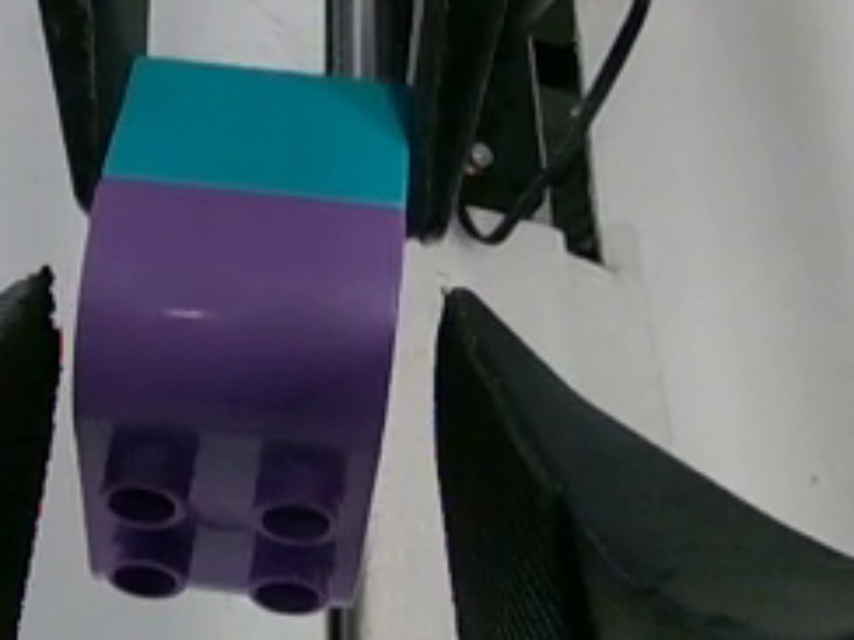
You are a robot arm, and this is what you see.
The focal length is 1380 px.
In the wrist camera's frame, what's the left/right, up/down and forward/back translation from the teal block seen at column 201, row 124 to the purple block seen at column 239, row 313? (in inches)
0.2 inches to the right, 0.7 inches down and 0.5 inches back
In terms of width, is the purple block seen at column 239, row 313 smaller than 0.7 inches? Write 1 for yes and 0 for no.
0
